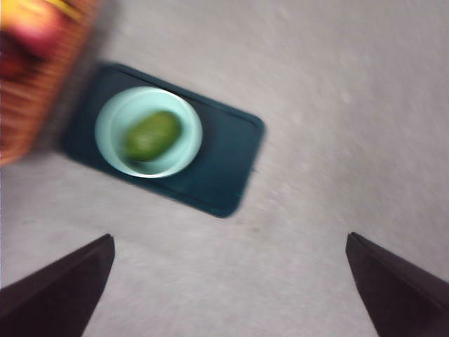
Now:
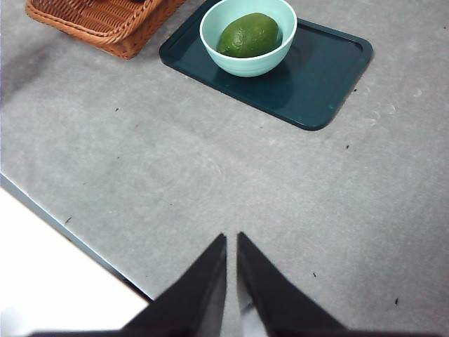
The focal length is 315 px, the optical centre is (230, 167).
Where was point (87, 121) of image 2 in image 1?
out of view
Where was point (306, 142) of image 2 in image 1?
[222, 231]
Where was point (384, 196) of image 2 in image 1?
[287, 271]
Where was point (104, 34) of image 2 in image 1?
out of view
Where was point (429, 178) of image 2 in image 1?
[317, 249]
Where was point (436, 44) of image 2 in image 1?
[315, 114]
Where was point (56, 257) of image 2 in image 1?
out of view
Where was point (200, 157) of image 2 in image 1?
[127, 264]
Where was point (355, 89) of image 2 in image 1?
[255, 170]
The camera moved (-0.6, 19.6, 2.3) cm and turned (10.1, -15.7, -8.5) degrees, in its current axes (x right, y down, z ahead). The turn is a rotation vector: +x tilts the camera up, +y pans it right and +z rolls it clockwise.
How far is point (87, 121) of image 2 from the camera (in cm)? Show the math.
Same point in image 1: out of view, so can't triangulate
Estimated depth ≈ 42.6 cm
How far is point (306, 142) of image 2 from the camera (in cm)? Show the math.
Same point in image 1: (222, 231)
Lens distortion: small
Corrected for the turn = (222, 231) rotated by (-10.1, 15.7, 8.5) degrees = (297, 299)
Disparity in y = 299 - 142 = 157 px
Pixels from centre = 299 - 167 = 132 px
Depth = (focal length · move down - pixels from centre · move ahead) / disparity = (315 · 19.6 - 132 · 2.3) / 157 = (6174 - 303.6) / 157 = 5870.4 / 157 = 37.4 cm
